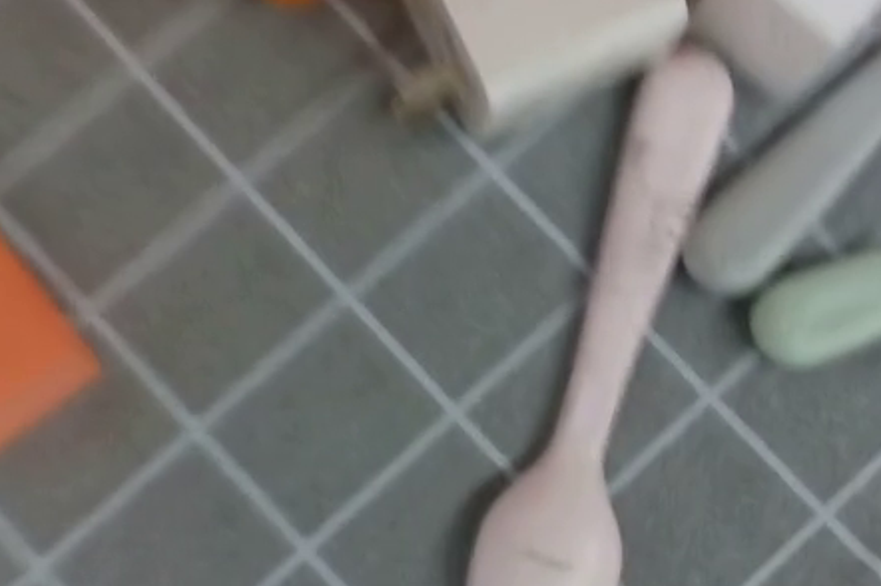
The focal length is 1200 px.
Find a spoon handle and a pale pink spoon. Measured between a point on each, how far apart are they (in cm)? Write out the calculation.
Spoon handle: pixel (684, 106), depth ≈ 29.6 cm
Pale pink spoon: pixel (551, 551), depth ≈ 28.4 cm
Gap in the image plane ≈ 11.3 cm
Depth gap = 29.6 - 28.4 = 1.2 cm
Distance = √(gap in the image plane² + depth gap²) = √(11.3² + 1.2²) = 11.4 cm
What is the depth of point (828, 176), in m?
0.301
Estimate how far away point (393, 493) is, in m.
0.293
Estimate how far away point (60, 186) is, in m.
0.305
